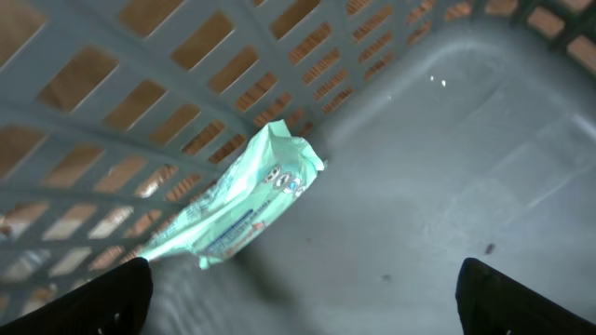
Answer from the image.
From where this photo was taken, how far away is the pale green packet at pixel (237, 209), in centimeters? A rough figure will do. 19 centimeters
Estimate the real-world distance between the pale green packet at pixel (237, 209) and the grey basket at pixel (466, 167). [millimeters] 160 millimeters
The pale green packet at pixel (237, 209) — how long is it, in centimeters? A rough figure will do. 11 centimeters
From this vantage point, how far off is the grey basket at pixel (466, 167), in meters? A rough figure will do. 0.21 meters
